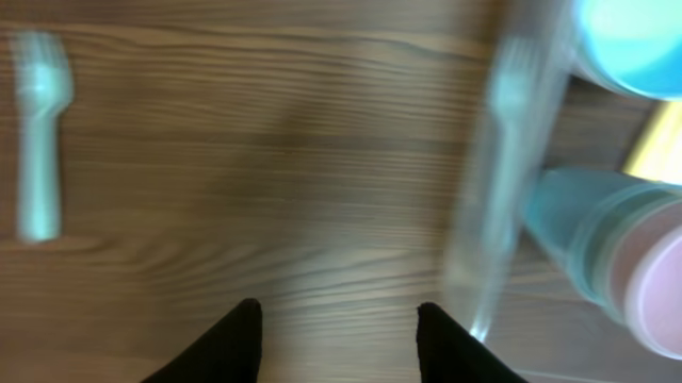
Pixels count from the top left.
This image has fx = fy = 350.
Q: In which lateral direction, left or right, does the fork seen at (41, 64) sit relative to the gripper?
A: left
Q: How much distance separates the camera from the fork seen at (41, 64)? I need it in inches.
A: 9.4
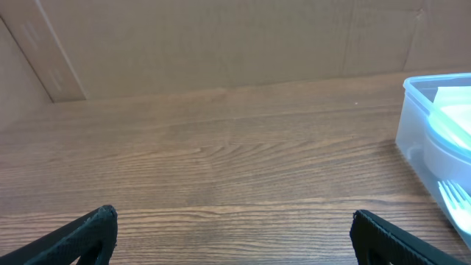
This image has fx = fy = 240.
Q: In which lateral direction, left or right, does the fork seen at (457, 199) sit relative to the gripper?
A: right
Q: How much distance separates the camera from the fork seen at (457, 199)? I need it in inches.
A: 9.6
